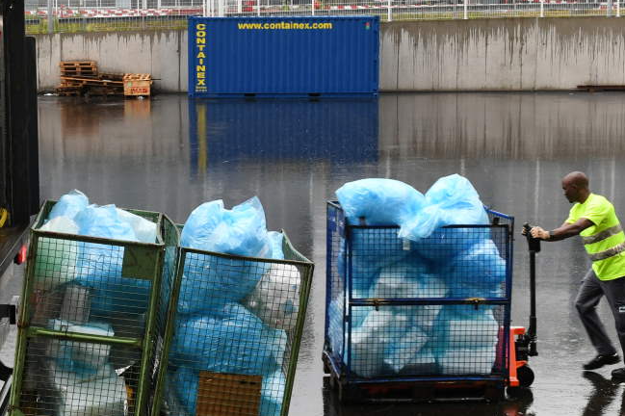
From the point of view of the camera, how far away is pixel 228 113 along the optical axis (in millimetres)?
29212

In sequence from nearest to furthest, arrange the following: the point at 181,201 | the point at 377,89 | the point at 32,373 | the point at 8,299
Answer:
the point at 32,373 < the point at 8,299 < the point at 181,201 < the point at 377,89

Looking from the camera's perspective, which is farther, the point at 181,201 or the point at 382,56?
the point at 382,56

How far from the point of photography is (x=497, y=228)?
7202mm

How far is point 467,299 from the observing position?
23.5ft

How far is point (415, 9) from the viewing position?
35268mm

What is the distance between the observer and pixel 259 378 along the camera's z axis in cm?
590

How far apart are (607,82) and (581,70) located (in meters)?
0.97

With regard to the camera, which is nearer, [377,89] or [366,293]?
[366,293]

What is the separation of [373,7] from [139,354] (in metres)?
30.8

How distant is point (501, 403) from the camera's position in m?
7.37

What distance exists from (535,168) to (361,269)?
1179cm

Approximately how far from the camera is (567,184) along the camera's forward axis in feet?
26.5

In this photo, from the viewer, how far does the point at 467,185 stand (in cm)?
731

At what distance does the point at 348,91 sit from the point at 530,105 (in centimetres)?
585

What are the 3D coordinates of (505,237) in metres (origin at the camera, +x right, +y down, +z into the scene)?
(1.28, 0.20, 7.21)

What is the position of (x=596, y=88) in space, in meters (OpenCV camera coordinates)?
(9.43, -3.98, 35.79)

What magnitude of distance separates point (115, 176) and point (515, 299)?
9.05 meters

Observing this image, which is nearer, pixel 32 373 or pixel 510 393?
pixel 32 373

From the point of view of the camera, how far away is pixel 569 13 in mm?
35466

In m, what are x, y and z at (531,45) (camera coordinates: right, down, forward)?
(7.24, -5.38, 35.79)

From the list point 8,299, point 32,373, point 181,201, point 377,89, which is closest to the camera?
point 32,373

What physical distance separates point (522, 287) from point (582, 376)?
2505 mm
